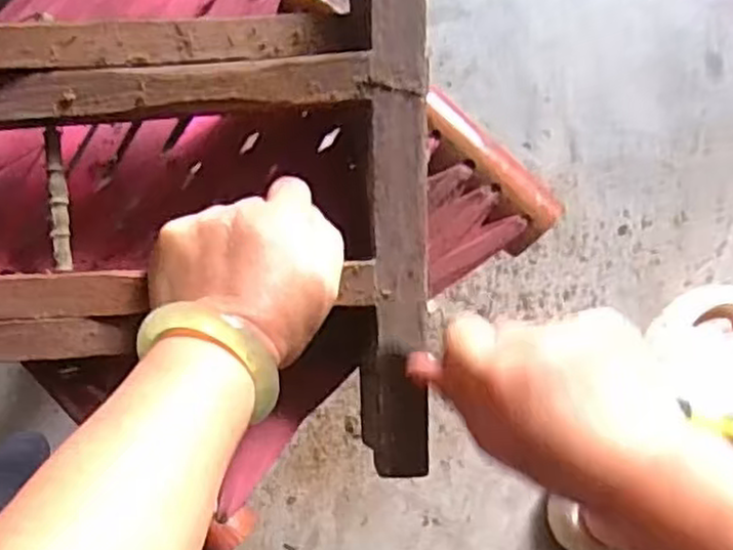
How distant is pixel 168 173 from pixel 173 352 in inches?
6.05

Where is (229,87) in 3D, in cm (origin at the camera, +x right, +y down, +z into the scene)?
(-7.2, -9.4, 38.2)

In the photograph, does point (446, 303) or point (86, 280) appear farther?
point (446, 303)

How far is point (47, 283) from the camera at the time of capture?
0.368m

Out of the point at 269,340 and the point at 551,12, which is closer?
the point at 269,340

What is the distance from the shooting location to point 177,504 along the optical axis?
262mm

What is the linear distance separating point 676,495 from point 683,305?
48.6cm

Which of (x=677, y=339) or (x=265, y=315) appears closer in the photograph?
(x=265, y=315)

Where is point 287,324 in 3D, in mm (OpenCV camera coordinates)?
(-39, 24, 347)

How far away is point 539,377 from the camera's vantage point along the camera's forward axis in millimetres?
343

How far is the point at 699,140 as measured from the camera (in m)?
0.834

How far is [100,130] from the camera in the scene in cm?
42.6

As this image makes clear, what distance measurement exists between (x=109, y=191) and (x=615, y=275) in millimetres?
548

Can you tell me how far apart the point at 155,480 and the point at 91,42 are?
239 millimetres

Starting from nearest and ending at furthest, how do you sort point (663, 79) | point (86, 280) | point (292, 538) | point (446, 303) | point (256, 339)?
point (256, 339)
point (86, 280)
point (292, 538)
point (446, 303)
point (663, 79)

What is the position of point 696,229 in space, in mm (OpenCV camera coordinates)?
(312, -36, 819)

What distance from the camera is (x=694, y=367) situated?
726mm

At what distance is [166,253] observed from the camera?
1.171ft

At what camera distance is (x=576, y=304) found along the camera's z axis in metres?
0.787

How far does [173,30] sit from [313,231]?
0.130 metres

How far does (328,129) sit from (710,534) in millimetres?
282

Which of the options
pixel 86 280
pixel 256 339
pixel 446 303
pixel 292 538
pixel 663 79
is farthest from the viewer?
pixel 663 79

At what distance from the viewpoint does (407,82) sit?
39.1 centimetres
